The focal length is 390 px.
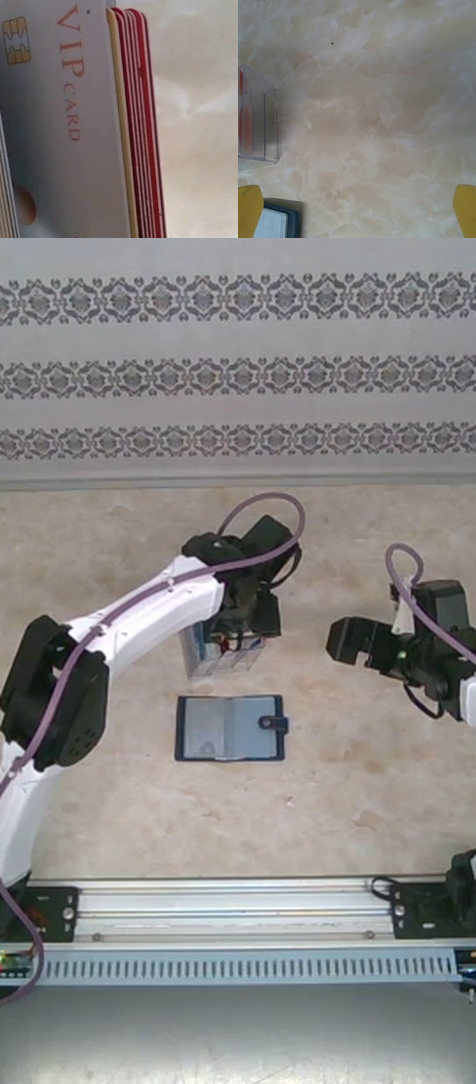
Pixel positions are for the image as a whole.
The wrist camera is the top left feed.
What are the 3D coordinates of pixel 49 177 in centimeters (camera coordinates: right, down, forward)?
(-1.8, 1.5, 9.8)

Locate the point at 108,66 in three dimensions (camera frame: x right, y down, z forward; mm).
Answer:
(-2, -11, 83)

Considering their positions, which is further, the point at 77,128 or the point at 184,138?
the point at 184,138

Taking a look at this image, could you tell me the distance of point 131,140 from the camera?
8.7cm

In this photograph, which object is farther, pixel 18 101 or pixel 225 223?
pixel 225 223

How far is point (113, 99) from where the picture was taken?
3.30 inches

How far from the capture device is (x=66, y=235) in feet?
0.327

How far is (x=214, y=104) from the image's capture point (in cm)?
17.6

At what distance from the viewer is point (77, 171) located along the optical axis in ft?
0.304

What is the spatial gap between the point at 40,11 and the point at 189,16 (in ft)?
0.304

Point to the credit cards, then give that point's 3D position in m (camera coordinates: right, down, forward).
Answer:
[66,169], at (-0.013, 0.012, 0.095)

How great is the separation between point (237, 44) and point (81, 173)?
111 mm

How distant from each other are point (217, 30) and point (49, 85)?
4.01 inches

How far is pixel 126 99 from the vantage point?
0.086 m

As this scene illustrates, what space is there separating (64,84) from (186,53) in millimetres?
91

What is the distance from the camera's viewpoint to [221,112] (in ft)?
0.582

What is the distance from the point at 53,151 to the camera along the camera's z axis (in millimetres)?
96
